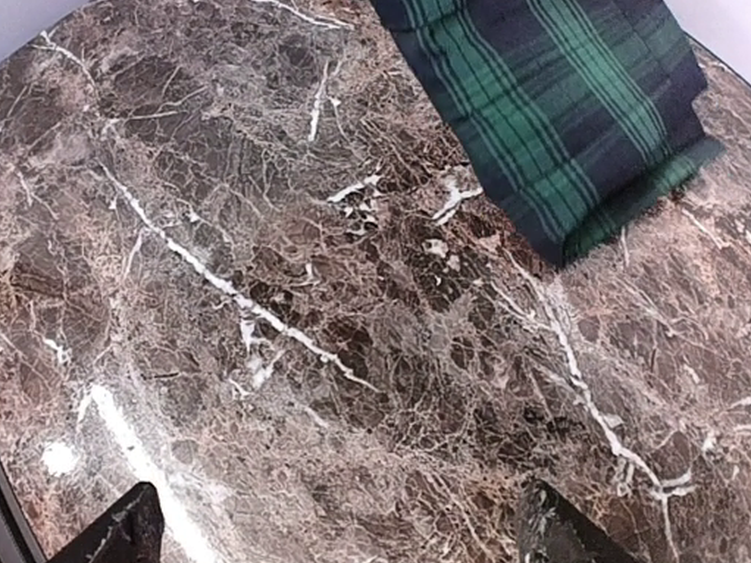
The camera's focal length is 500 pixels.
**Question:** With respect to the gripper, is the tartan at 535,31 located on the left or on the right?
A) right B) left
**Answer:** A

**Question:** up or down in the picture so the gripper points at the tartan at 535,31
A) up B) down
**Answer:** A

**Question:** What is the projected distance from the fingertips to the tartan at 535,31 along the approach direction?
A) 4.4 in B) 9.0 in
**Answer:** B

